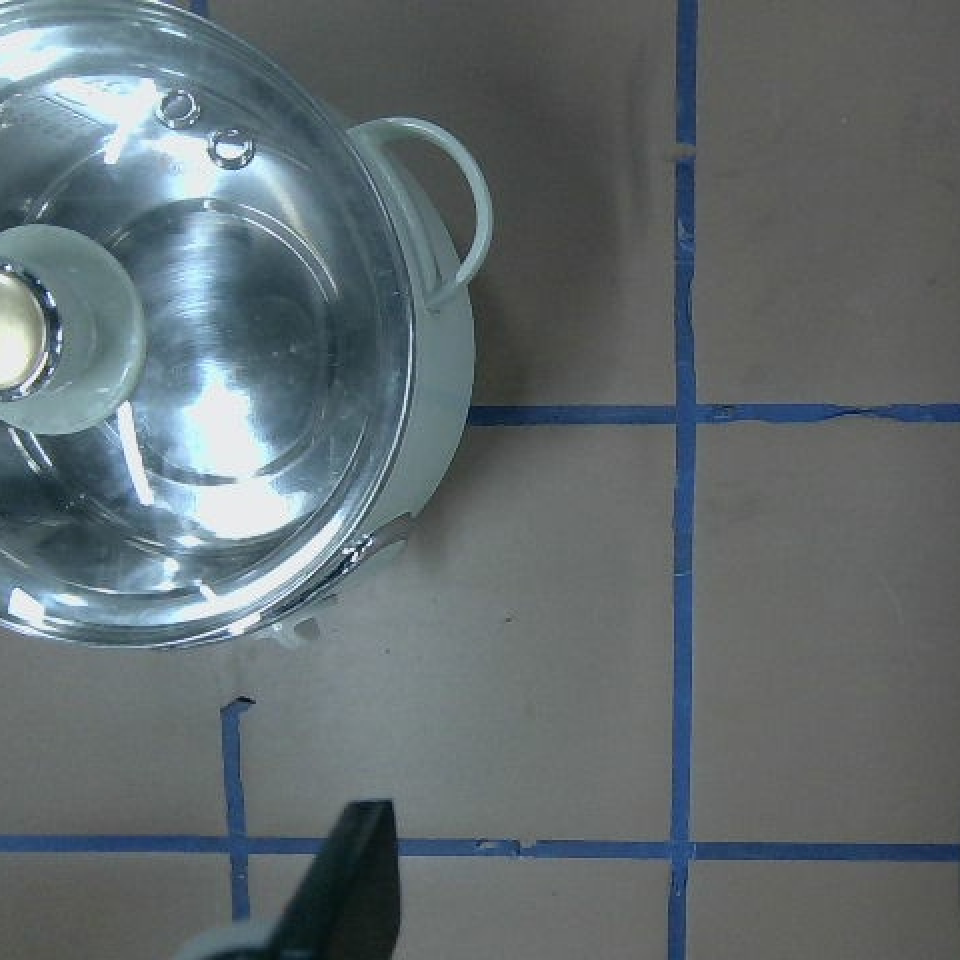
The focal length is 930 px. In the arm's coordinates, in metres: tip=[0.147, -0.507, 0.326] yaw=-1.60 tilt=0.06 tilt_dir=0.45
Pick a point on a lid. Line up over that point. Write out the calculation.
Lid: pixel (189, 355)
Spot straight below the gripper: (646, 554)
Offset right in the picture ≈ -0.196 m
Offset up in the picture ≈ 0.102 m
Picture right, in the arm's axes = (cos(yaw), sin(yaw)) = (cos(-1.60), sin(-1.60)) = (-0.029, -1.000)
Picture up, in the arm's axes = (-sin(yaw), cos(yaw)) = (1.000, -0.029)
Move = offset right × picture right + offset up × picture up = -0.196 × (-0.029, -1.000) + 0.102 × (1.000, -0.029) = (0.108, 0.193) m
New position = tip + move = (0.147, -0.507) + (0.108, 0.193) = (0.255, -0.314) m
Length of the move = √(0.108² + 0.193²) = 0.221 m
Already lined up (within 0.02 m)? 0.221 ≥ 0.02, so no
